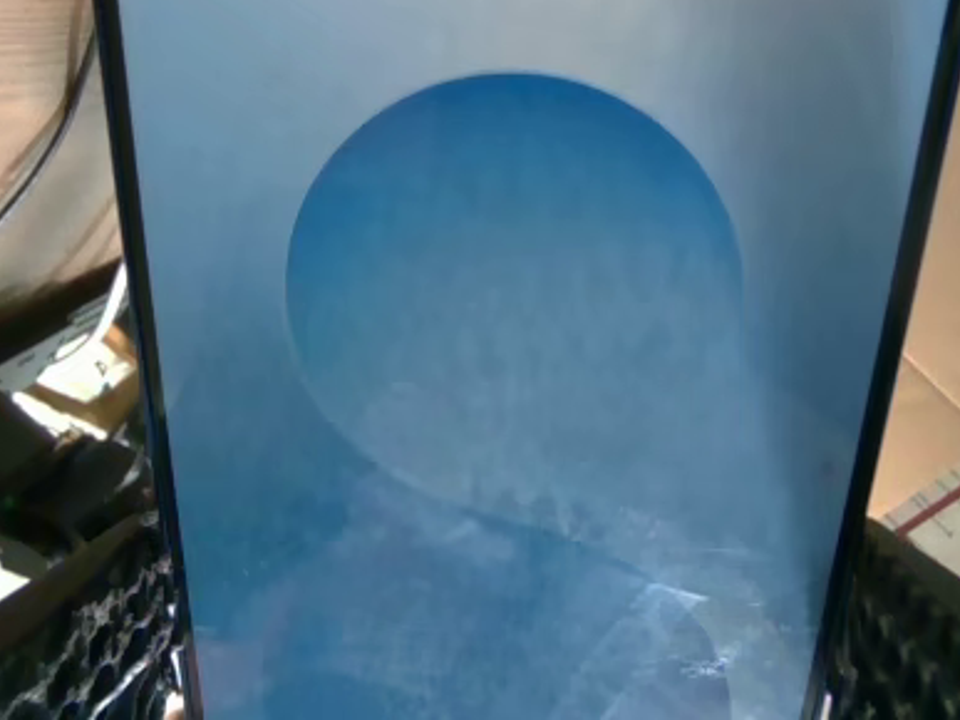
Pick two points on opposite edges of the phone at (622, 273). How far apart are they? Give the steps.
Real span ≈ 7.1 cm
Endpoints: (132, 273), (916, 273)
Apparent span = 916 - 132 = 784 px
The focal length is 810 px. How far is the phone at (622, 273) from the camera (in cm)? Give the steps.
Depth = focal length * real span / apparent span = 810 * 7.1 / 784 = 7.3 cm
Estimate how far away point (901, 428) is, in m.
0.902
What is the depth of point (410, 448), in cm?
7.9
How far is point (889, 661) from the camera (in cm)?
7.8
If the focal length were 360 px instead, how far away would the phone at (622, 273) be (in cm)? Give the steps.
Depth = focal length * real span / apparent span = 360 * 7.1 / 784 = 3.3 cm
